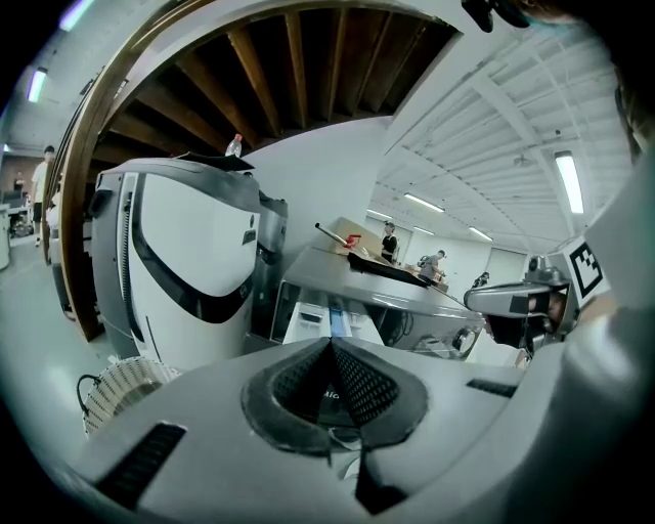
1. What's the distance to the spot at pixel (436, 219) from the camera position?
4437 mm
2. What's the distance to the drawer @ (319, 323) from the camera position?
258 mm
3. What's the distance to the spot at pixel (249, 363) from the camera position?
63 mm
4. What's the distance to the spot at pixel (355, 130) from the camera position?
1377 mm
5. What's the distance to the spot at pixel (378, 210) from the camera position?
4729 mm
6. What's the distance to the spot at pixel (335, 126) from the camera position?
1334 mm
